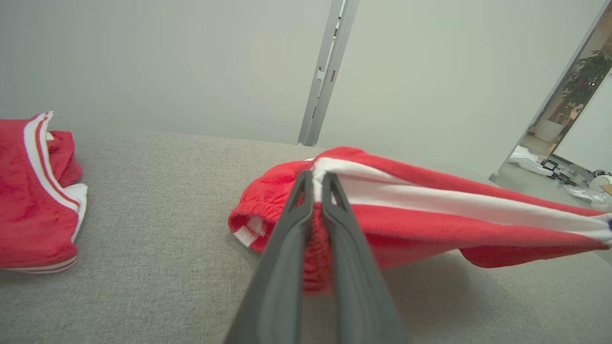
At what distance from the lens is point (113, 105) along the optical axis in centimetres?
61.6

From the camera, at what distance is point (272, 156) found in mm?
417

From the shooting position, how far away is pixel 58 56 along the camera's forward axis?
52.6 cm

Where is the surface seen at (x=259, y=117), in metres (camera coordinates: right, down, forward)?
(-0.150, -0.148, 0.743)

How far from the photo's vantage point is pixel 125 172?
0.933 feet

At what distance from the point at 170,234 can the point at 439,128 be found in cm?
99.3

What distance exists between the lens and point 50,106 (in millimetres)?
572

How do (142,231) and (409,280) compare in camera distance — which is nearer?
(142,231)

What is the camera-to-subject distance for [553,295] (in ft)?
0.960

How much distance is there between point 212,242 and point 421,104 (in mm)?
870

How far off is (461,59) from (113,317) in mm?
1050

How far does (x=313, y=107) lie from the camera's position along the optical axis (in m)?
0.777

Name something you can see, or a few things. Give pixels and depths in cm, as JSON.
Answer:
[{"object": "wall", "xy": [191, 62], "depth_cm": 61.5}]

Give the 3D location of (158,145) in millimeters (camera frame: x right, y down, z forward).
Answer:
(-232, -28, 362)

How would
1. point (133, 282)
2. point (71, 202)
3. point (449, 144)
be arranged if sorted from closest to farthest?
point (133, 282) < point (71, 202) < point (449, 144)

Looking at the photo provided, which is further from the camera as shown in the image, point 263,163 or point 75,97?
point 75,97

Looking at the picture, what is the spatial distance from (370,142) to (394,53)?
1.029ft

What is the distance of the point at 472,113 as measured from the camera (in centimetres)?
92.3
